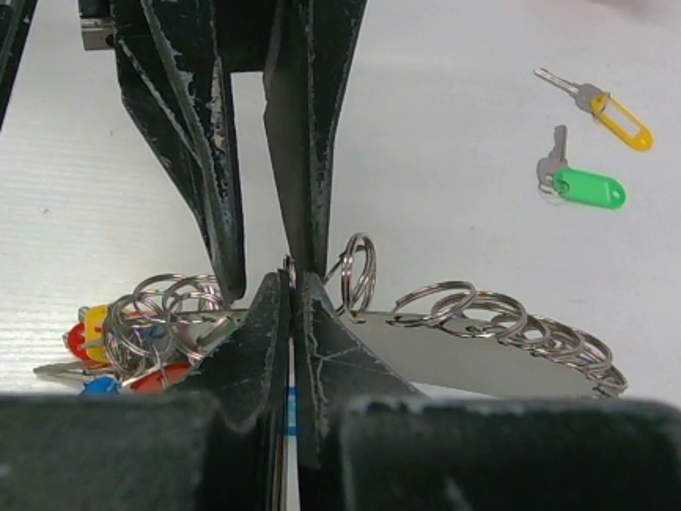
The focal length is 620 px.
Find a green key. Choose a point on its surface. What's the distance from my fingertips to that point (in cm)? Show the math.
Where the fingertips would meet: at (294, 283), depth ~ 14.9 cm
Green key: at (579, 187), depth ~ 37.4 cm
Ahead = object depth - fingertip depth = 37.4 - 14.9 = 22.5 cm
Right of the fingertips ~ 17.2 cm
Down from the fingertips ~ -3.3 cm
Distance = sqrt(ahead**2 + right**2 + down**2) = sqrt(22.5**2 + 17.2**2 + (-3.3)**2) = 28.5 cm
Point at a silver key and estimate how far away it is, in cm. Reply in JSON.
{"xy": [582, 93], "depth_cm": 41.7}
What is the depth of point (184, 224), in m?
0.326
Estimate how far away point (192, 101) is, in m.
0.140
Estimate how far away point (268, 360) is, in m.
0.091
